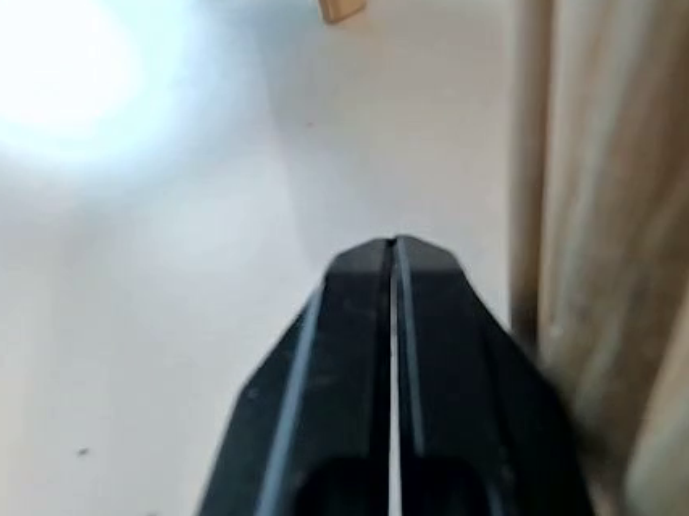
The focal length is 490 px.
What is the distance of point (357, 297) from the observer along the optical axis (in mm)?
72

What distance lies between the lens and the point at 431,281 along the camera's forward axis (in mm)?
72

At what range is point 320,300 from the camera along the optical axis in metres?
0.072

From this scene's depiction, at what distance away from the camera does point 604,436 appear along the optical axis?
62 mm

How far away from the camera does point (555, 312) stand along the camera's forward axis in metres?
0.071

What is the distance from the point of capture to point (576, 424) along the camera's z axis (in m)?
0.062

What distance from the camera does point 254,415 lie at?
6.4 cm

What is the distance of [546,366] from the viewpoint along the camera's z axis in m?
0.072
